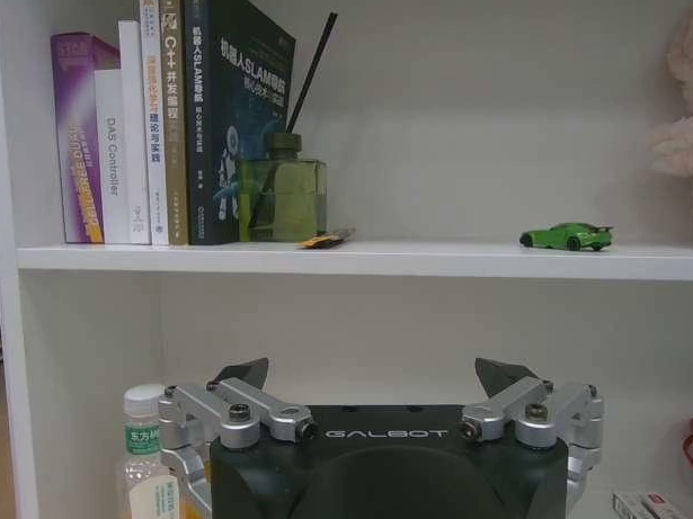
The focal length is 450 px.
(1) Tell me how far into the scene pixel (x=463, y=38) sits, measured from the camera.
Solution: The depth is 55.6 cm.
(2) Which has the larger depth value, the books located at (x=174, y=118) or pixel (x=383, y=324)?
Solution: Pixel (x=383, y=324) is further.
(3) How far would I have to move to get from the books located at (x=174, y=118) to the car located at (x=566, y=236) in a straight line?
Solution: Looks like 37.5 cm.
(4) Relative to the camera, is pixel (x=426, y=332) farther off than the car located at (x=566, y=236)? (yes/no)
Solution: yes
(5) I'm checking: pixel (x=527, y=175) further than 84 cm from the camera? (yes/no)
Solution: no
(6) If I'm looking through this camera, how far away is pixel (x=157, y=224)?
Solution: Looks like 42.9 cm.
